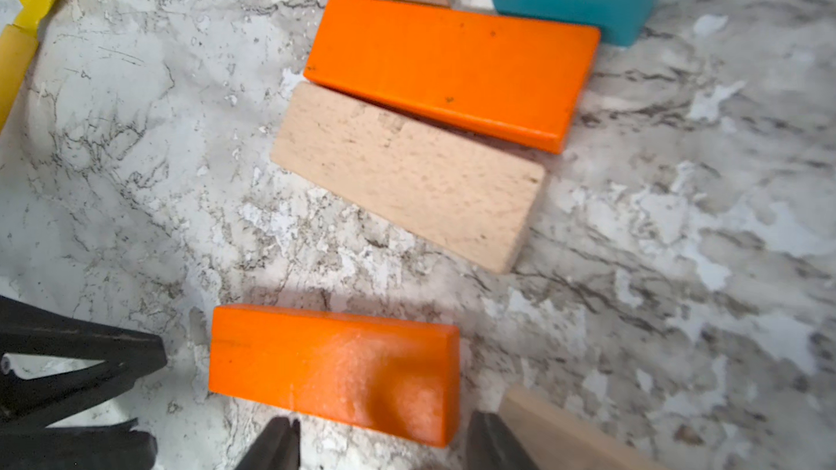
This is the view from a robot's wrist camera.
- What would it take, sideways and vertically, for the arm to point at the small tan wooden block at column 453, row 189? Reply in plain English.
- Adjust 2.2 centimetres to the right and 4.8 centimetres up.
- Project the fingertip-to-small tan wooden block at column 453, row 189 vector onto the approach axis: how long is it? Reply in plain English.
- 3.6 centimetres forward.
